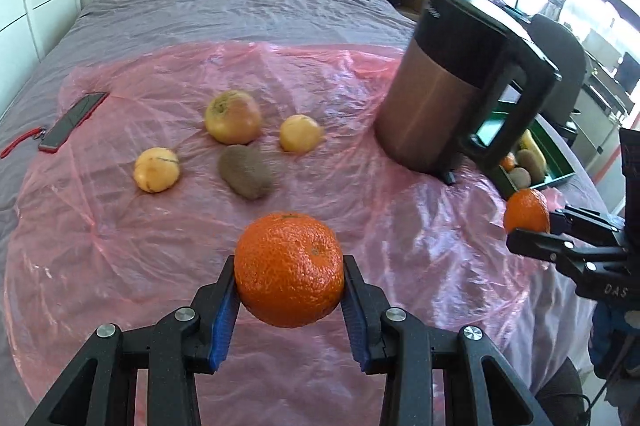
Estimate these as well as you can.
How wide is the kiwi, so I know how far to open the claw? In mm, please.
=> It's about 49 mm across.
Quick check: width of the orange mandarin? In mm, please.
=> Something like 41 mm.
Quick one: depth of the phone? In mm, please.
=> 369 mm.
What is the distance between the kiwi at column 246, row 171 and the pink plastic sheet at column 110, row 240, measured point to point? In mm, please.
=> Approximately 161 mm.
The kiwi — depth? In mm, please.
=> Roughly 277 mm from the viewpoint.
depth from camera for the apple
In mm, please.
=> 313 mm, roughly.
